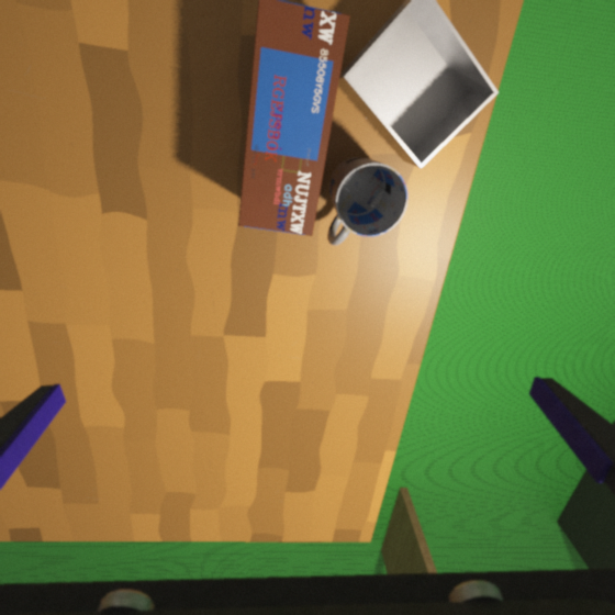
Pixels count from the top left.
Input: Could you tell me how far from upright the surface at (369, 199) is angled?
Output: 90°
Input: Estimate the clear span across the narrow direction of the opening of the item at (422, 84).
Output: 3.6 inches
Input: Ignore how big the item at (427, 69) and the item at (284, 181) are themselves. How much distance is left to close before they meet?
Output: 0.4 inches
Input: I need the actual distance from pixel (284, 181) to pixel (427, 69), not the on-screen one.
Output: 8.5 inches
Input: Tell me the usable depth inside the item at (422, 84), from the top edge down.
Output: 2.4 inches
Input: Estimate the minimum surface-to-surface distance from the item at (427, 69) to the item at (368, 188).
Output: 0.9 inches
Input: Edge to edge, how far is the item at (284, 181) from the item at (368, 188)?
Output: 0.8 inches
